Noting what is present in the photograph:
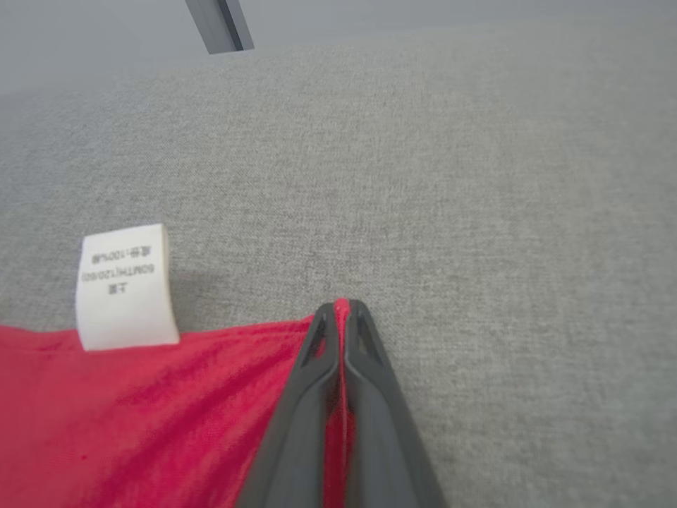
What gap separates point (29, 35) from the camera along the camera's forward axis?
534mm

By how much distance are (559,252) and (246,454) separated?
94 millimetres

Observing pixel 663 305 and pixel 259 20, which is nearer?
pixel 663 305

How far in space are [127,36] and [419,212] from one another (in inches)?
23.80

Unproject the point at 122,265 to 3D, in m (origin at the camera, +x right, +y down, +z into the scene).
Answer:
(-0.055, 0.003, 0.087)

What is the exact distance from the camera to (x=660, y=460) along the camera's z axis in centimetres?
6.3

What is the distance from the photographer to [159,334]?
0.090 meters

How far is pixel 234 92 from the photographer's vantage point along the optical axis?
0.607 ft

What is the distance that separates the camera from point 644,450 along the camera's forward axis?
2.53 inches

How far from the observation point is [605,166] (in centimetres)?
11.1

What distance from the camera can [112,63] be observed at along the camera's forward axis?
553 mm

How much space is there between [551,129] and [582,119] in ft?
0.046

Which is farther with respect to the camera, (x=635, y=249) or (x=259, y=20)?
(x=259, y=20)

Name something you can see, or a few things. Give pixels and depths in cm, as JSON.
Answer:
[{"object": "label", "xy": [125, 286], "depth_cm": 8.6}]

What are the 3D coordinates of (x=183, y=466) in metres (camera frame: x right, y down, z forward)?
(-0.036, 0.049, 0.075)

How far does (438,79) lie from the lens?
0.528 feet

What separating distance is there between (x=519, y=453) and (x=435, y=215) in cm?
6.6

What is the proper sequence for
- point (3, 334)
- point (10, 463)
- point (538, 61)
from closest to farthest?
point (10, 463)
point (3, 334)
point (538, 61)
